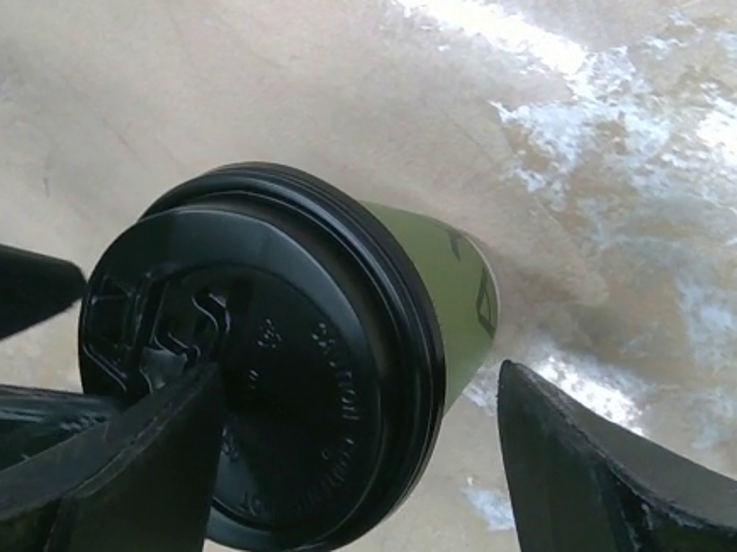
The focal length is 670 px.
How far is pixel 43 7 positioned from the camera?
320 mm

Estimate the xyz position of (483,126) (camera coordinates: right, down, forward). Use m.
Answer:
(0.040, -0.052, 0.234)

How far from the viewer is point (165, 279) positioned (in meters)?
0.146

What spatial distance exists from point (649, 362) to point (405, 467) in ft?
0.386

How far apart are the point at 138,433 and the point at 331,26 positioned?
0.196 m

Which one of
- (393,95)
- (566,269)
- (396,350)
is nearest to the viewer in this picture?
(396,350)

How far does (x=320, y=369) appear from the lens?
0.133 metres

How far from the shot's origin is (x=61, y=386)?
13.52 inches

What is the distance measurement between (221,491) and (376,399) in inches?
1.85

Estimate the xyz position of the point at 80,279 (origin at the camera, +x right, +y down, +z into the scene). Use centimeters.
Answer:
(-9.2, 0.1, 21.3)

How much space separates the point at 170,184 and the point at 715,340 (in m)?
0.224

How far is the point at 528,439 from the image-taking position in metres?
0.122

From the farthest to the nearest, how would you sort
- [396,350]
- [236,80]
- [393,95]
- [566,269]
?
[236,80], [393,95], [566,269], [396,350]

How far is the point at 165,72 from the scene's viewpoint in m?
0.292

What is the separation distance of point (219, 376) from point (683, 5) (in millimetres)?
175

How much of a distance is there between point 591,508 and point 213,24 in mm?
252

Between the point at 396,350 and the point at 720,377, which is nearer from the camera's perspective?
the point at 396,350

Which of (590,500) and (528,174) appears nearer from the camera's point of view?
(590,500)

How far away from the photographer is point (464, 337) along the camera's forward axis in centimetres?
18.5

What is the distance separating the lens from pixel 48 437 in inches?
5.51

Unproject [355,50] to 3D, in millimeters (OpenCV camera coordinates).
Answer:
(-5, -84, 252)

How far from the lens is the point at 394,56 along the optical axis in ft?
0.805

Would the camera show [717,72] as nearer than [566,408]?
No
